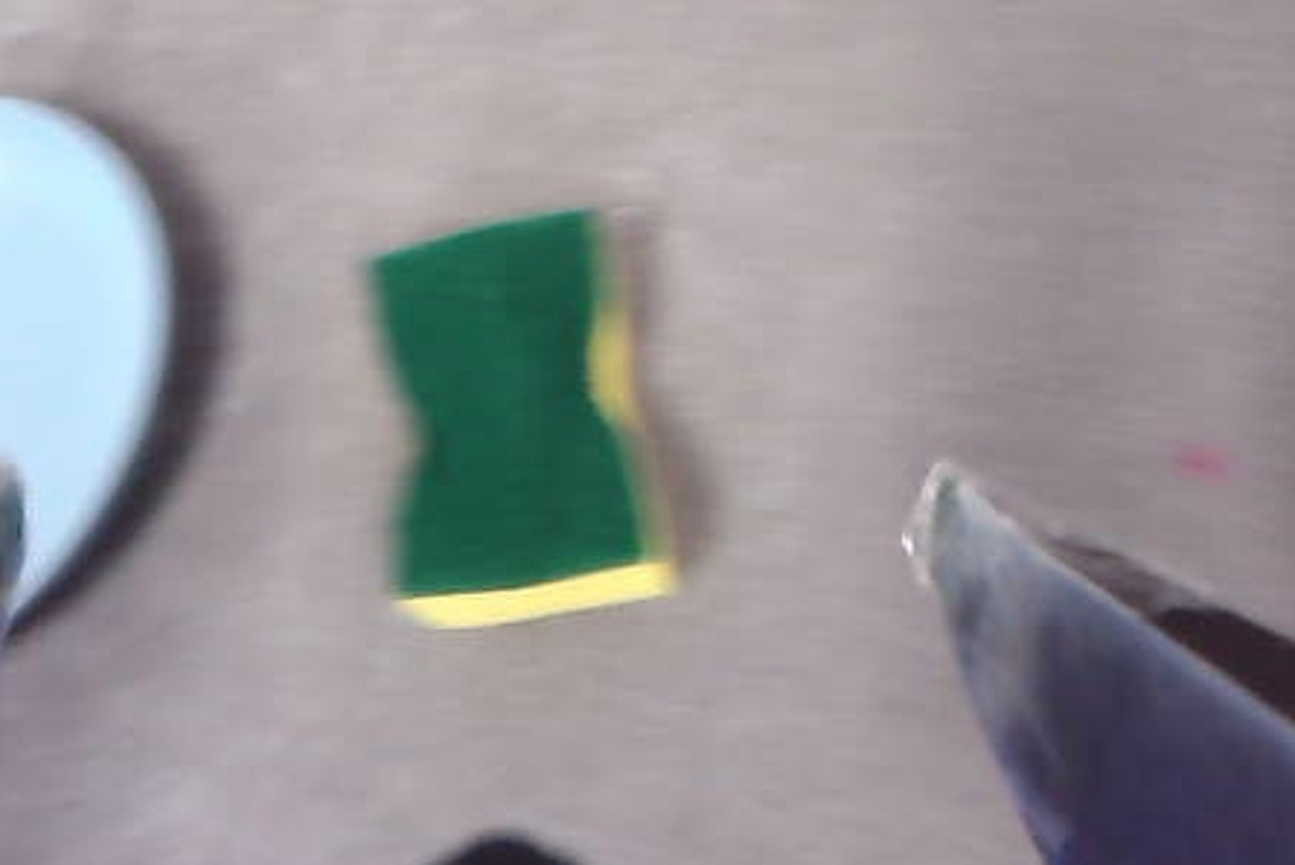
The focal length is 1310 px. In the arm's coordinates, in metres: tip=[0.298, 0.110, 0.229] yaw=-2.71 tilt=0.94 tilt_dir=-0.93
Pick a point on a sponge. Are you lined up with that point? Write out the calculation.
Sponge: at (534, 516)
Where the gripper would land if lowered straight down: (716, 811)
Error right in the image: about -0.036 m
Error up in the image: about 0.064 m
Image right, in the arm's axes = (cos(yaw), sin(yaw)) = (cos(-2.71), sin(-2.71)) = (-0.908, -0.418)
Image up, in the arm's axes = (-sin(yaw), cos(yaw)) = (0.418, -0.908)
Move = error right * image right + error up * image up = -0.036 * (-0.908, -0.418) + 0.064 * (0.418, -0.908) = (0.059, -0.043) m
New position = tip + move = (0.298, 0.110) + (0.059, -0.043) = (0.357, 0.067) m
Length of the move = sqrt(0.059^2 + (-0.043)^2) = 0.073 m
Lined up (within 0.02 m)? 0.073 >= 0.02, so no
